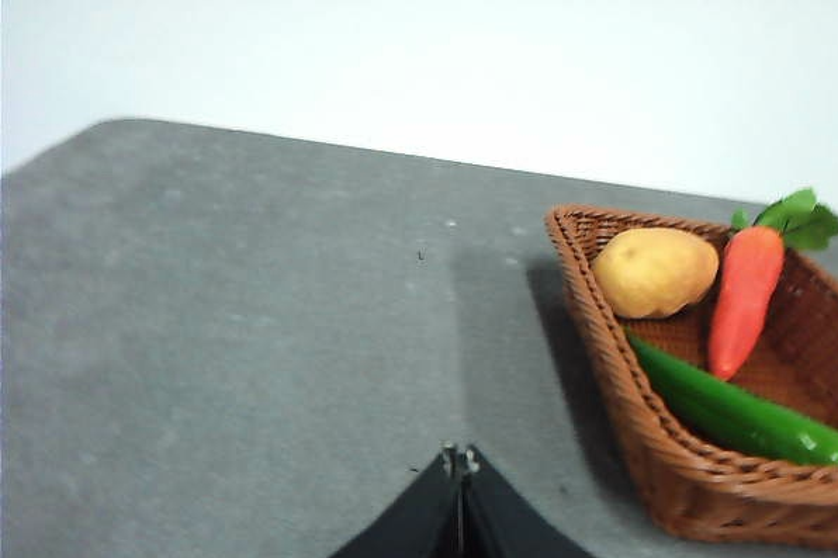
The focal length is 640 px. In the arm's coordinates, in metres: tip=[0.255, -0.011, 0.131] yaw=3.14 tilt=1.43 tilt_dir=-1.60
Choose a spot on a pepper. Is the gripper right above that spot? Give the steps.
Pepper: pixel (738, 413)
Where the gripper would land: below the picture
Gap right in the picture ≈ 0.158 m
Gap up in the picture ≈ 0.161 m
Picture right, in the arm's axes = (cos(yaw), sin(yaw)) = (cos(3.14), sin(3.14)) = (-1.000, 0.002)
Picture up, in the arm's axes = (-sin(yaw), cos(yaw)) = (-0.002, -1.000)
Move = gap right · picture right + gap up · picture up = 0.158 · (-1.000, 0.002) + 0.161 · (-0.002, -1.000) = (-0.158, -0.161) m
Goal = tip + move = (0.255, -0.011) + (-0.158, -0.161) = (0.097, -0.172) m
Distance to move = √((-0.158)² + (-0.161)²) = 0.226 m
Lined up (within 0.02 m)? 0.226 ≥ 0.02, so no
